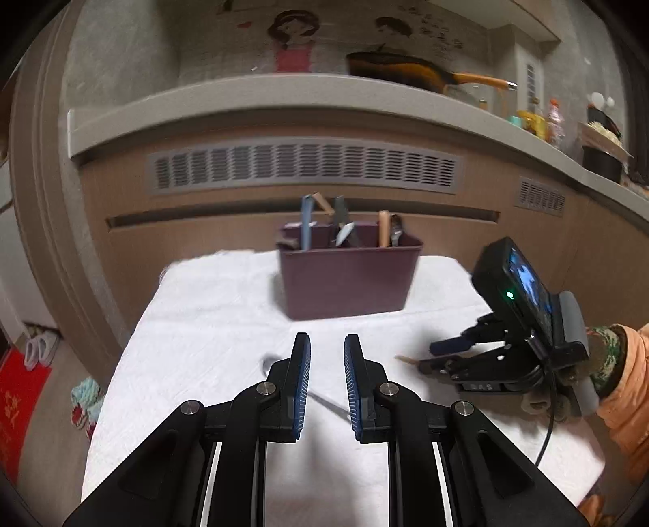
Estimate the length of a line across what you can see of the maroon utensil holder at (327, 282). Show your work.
True size ≈ 17.4 cm
Opposite edges: (281, 275), (416, 264)
Apparent size = √((416 - 281)² + (275 - 264)²) = 135 px
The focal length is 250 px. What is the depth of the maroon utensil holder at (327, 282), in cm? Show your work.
Depth = focal length × true size / apparent size = 250 × 17.4 / 135 = 32.2 cm
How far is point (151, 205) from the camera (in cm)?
37.3
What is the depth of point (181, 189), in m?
0.371
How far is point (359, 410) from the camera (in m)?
0.073
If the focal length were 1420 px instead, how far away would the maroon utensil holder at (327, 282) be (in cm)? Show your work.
Depth = focal length × true size / apparent size = 1420 × 17.4 / 135 = 183.0 cm
